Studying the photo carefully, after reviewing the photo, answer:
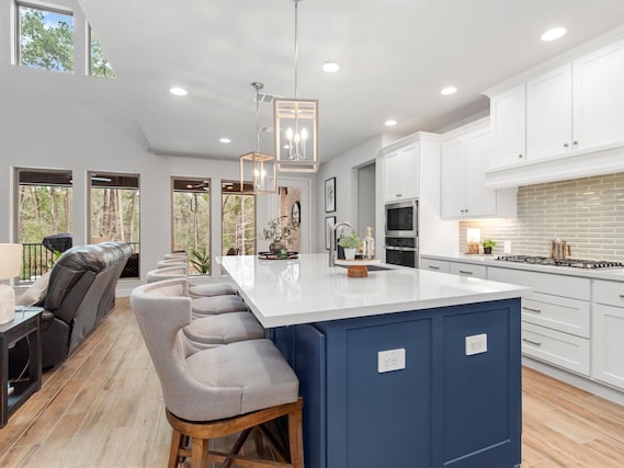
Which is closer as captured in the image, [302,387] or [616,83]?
[302,387]

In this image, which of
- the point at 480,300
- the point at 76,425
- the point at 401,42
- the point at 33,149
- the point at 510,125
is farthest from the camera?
the point at 33,149

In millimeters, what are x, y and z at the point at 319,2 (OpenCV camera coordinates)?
(53, -1486, 2211)

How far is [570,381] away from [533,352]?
1.05ft

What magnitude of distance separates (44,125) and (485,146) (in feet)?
21.9

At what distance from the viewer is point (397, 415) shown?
4.37 ft

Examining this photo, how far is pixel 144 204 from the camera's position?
6.44 m

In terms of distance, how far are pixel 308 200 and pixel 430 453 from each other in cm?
662

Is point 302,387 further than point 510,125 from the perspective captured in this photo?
No

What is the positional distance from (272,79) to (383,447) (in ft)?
10.3

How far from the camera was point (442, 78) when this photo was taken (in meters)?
3.25

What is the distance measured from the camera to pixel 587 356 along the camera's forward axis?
239 cm

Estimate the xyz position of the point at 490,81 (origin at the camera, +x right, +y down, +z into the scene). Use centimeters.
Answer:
(174, -148, 328)

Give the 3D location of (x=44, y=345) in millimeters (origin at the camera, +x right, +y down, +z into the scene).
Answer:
(-2184, 915, 2918)

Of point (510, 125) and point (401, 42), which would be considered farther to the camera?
point (510, 125)

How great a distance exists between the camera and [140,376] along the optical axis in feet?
9.35

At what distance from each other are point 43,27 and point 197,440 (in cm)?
731

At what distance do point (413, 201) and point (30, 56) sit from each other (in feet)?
21.5

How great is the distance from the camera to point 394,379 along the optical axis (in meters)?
1.34

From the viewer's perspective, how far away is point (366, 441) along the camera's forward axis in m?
1.28

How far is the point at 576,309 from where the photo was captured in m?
2.45

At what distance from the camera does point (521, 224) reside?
358 cm

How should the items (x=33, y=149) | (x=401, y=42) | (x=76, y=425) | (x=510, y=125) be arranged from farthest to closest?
(x=33, y=149) > (x=510, y=125) > (x=401, y=42) > (x=76, y=425)
